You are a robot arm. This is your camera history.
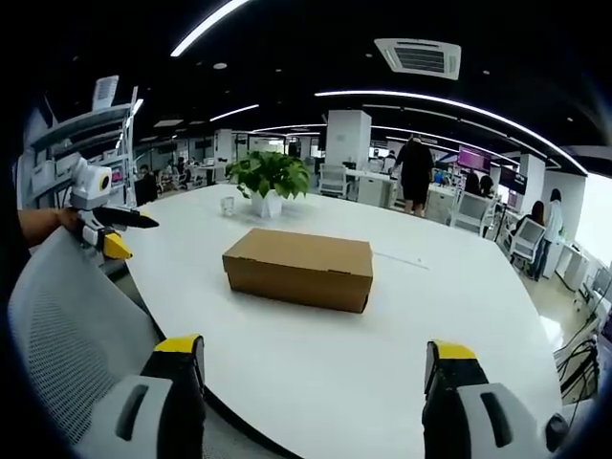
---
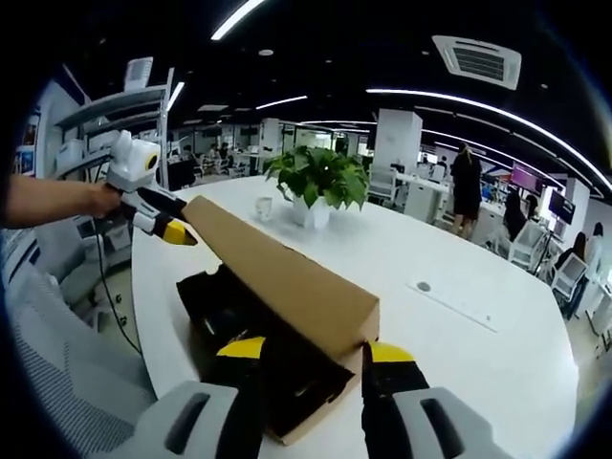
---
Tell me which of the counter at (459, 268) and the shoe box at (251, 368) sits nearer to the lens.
the shoe box

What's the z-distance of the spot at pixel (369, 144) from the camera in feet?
17.5 ft

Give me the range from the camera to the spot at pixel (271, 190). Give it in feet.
4.1 ft

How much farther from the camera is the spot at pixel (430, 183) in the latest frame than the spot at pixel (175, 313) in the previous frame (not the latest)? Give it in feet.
8.9 ft

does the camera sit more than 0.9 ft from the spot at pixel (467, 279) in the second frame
yes

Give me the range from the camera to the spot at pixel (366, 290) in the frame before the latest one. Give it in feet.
1.2 ft

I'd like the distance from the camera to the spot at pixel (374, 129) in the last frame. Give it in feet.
17.1 ft

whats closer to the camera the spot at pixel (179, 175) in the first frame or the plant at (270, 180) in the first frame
the plant at (270, 180) in the first frame

